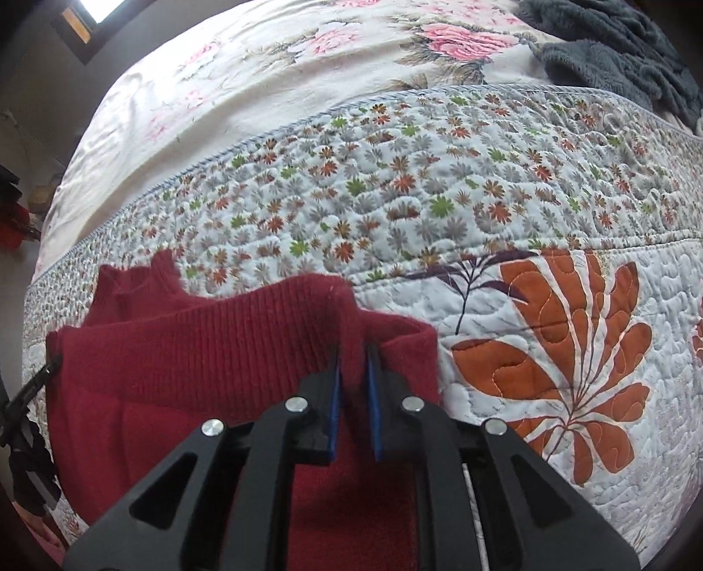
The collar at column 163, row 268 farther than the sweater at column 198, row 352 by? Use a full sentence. Taking the sweater at column 198, row 352 as the reference, the collar at column 163, row 268 is farther away by 0.036 metres.
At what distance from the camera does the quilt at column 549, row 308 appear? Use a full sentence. Relative to the camera, the quilt at column 549, row 308 sits at a depth of 0.123 metres.
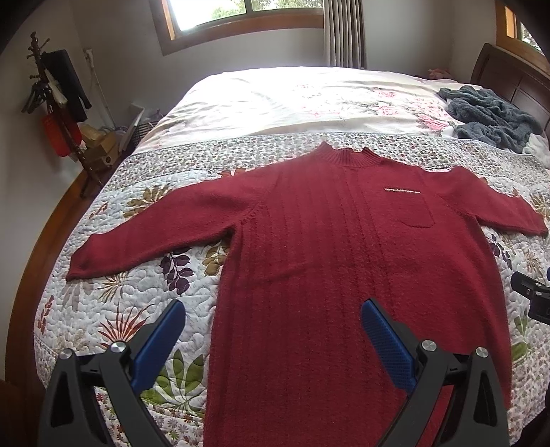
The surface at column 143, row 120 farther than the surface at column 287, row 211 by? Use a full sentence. Taking the surface at column 287, row 211 as the reference, the surface at column 143, row 120 is farther away by 1.271 metres.
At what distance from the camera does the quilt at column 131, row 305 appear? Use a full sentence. Relative to the camera, the quilt at column 131, row 305 sits at a depth of 0.269 metres.
